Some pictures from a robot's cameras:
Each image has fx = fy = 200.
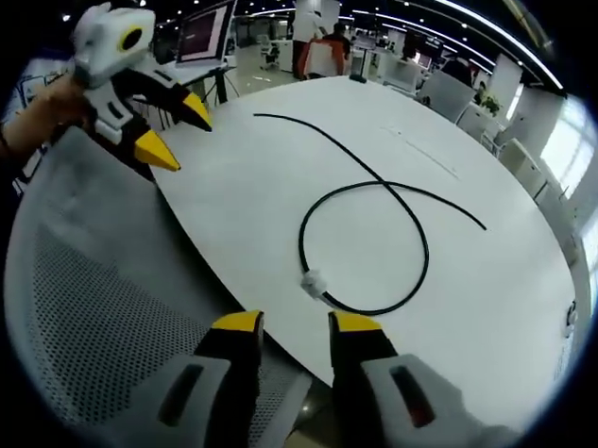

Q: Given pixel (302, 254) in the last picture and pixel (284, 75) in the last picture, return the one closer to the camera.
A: Pixel (302, 254) in the last picture
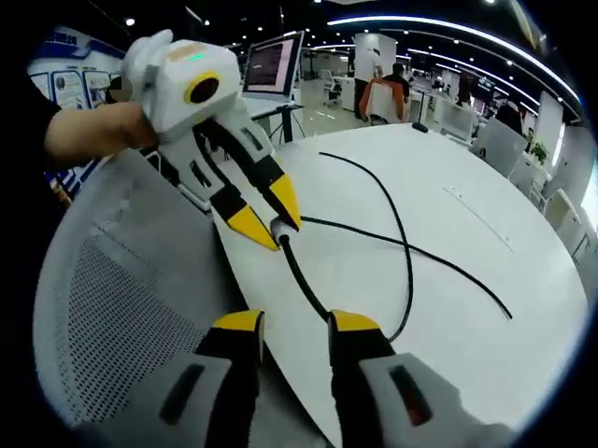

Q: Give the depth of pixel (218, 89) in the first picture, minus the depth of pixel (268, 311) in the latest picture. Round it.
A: 14 inches
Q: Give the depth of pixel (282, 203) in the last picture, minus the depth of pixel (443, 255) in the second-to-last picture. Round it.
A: -5 inches
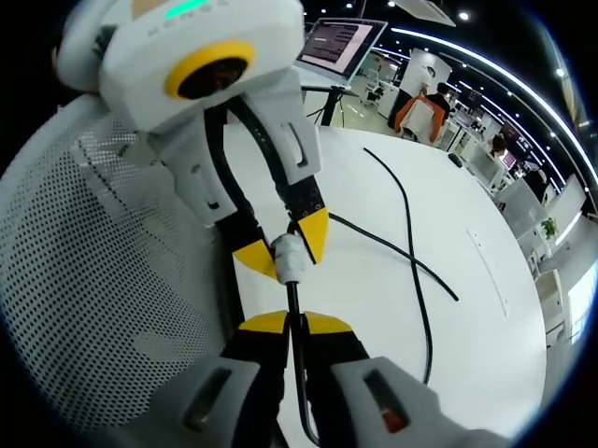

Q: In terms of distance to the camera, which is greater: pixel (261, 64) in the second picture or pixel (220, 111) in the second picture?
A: Pixel (261, 64) in the second picture
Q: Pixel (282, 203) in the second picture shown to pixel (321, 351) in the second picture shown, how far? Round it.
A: About 8 inches
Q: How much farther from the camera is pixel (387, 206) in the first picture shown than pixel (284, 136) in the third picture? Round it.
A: 9 inches
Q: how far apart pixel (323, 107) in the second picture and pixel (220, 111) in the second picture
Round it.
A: About 205 inches
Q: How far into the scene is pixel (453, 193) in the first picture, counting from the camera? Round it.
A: About 15 inches
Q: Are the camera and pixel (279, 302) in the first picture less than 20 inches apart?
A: Yes
